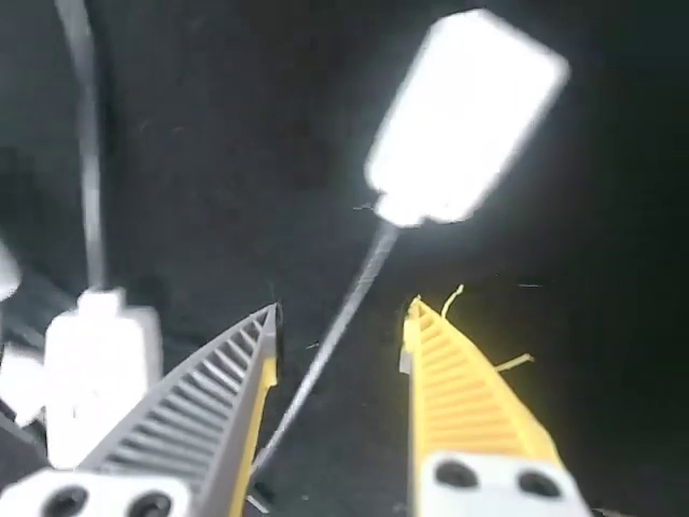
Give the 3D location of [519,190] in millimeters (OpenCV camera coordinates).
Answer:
(59, -19, 154)

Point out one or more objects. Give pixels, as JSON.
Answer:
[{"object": "thin cable", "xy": [356, 294]}]

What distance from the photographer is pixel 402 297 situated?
0.549 ft

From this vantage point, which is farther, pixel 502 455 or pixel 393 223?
pixel 393 223

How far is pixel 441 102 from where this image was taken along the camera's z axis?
0.433 feet

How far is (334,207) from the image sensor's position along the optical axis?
161 millimetres

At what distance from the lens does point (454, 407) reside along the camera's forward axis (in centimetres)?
9.3

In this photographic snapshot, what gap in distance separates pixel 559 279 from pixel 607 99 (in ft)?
0.186

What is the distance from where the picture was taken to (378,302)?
16.9 cm

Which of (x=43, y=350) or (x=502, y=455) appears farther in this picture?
(x=43, y=350)

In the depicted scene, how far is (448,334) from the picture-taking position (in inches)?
4.56

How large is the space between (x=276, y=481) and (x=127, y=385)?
0.074 meters

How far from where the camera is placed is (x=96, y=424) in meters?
0.158

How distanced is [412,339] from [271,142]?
78 mm

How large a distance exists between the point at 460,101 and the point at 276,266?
0.259 ft

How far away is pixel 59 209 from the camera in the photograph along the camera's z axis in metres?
0.167

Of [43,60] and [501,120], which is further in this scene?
[43,60]

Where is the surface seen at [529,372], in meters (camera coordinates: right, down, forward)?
(0.068, 0.042, 0.170)
